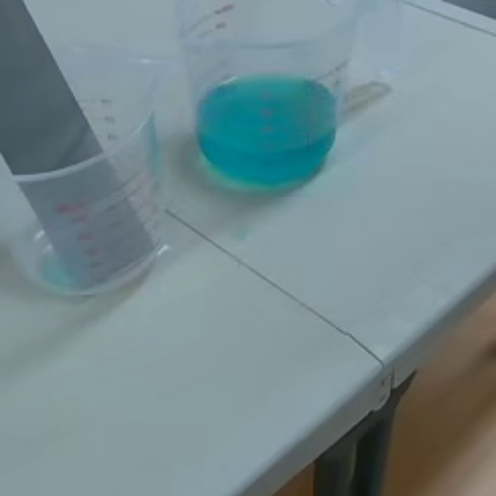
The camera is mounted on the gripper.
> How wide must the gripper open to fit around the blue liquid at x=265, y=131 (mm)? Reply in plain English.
The physical width of the blue liquid at x=265, y=131 comes out to 72 millimetres.
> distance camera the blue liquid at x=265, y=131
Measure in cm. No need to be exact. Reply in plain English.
The blue liquid at x=265, y=131 has a depth from the camera of 41 centimetres.
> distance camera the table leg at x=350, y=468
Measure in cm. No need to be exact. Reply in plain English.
In camera coordinates, the table leg at x=350, y=468 has a depth of 41 centimetres.
